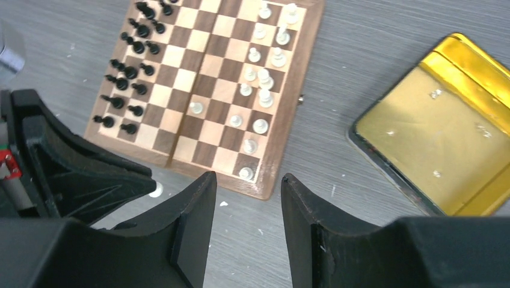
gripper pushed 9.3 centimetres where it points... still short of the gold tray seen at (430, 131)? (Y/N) Y.
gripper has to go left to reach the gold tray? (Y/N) N.
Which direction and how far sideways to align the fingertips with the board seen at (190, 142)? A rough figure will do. 8 centimetres left.
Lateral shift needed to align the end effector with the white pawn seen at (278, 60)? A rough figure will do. 4 centimetres right.
